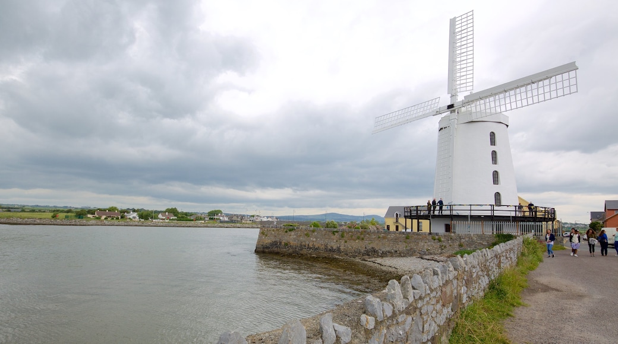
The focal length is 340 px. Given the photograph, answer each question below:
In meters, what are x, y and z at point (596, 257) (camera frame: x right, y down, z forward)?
(15.25, 4.56, 18.11)

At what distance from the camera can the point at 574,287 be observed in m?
10.1

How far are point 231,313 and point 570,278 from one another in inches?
462

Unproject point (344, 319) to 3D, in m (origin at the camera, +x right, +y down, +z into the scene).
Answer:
(0.44, 1.81, 4.18)

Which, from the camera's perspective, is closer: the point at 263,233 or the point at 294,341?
the point at 294,341

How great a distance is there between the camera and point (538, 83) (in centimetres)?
2414

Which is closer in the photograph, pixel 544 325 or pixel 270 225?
pixel 544 325

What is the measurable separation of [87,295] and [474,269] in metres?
15.5

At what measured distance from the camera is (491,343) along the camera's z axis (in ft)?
18.5

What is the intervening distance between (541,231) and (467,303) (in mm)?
21905

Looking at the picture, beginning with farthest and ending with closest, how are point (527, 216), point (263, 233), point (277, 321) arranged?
point (263, 233) > point (527, 216) > point (277, 321)

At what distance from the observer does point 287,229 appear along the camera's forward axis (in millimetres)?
31375

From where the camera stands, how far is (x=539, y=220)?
79.4 feet

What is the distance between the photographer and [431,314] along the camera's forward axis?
534 cm

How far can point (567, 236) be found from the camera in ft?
183

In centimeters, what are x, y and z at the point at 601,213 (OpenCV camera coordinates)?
(6759, 969, 7894)

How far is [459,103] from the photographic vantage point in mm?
27641

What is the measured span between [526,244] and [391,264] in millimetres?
7625

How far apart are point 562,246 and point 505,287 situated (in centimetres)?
2138

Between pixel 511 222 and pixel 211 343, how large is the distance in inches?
886

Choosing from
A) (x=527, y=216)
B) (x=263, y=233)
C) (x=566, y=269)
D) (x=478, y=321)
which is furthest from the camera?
(x=263, y=233)

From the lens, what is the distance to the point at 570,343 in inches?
222

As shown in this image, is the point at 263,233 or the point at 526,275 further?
the point at 263,233
